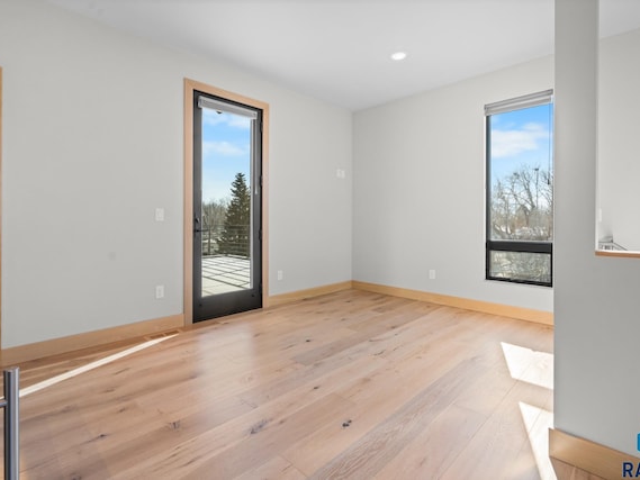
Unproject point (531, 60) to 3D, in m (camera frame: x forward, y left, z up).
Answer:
(3.64, -2.15, 1.83)

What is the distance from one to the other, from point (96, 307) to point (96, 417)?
4.28 feet

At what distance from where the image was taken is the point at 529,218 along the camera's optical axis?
379 centimetres

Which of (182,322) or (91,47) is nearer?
(91,47)

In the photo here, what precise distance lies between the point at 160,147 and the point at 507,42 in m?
3.34

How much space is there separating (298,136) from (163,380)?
3279mm

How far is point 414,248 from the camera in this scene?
15.2ft

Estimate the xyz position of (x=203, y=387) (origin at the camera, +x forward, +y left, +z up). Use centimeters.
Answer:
(216, 72, -91)

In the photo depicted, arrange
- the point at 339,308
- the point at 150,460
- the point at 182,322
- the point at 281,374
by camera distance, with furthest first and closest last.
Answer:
1. the point at 339,308
2. the point at 182,322
3. the point at 281,374
4. the point at 150,460

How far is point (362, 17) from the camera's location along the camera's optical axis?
2862mm

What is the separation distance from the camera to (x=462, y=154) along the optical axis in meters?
4.14

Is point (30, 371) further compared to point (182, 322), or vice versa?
point (182, 322)

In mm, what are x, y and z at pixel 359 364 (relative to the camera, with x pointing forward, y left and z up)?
(2517, -278, -886)

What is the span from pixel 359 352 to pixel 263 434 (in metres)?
1.21

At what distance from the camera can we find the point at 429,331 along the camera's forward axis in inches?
130

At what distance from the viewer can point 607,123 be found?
3173 millimetres

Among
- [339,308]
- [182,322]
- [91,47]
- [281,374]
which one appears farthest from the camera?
[339,308]

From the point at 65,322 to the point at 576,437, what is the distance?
329 cm

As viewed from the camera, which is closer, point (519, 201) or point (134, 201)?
point (134, 201)

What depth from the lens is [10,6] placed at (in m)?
2.45

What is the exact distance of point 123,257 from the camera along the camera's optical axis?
9.94 ft

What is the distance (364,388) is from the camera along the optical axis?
217 cm

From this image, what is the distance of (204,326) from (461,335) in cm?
241
